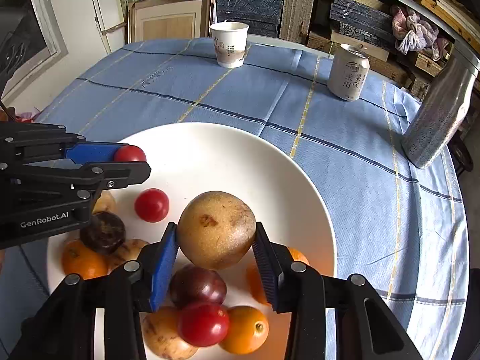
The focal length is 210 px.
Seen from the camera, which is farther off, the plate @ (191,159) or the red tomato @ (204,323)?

The plate.

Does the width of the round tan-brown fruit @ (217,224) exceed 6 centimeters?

No.

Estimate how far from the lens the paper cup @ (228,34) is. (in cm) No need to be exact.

Approximately 30 centimeters.

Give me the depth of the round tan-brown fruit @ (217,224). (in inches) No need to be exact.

Approximately 4 inches.

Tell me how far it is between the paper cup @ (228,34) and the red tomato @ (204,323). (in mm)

Approximately 391 millimeters.

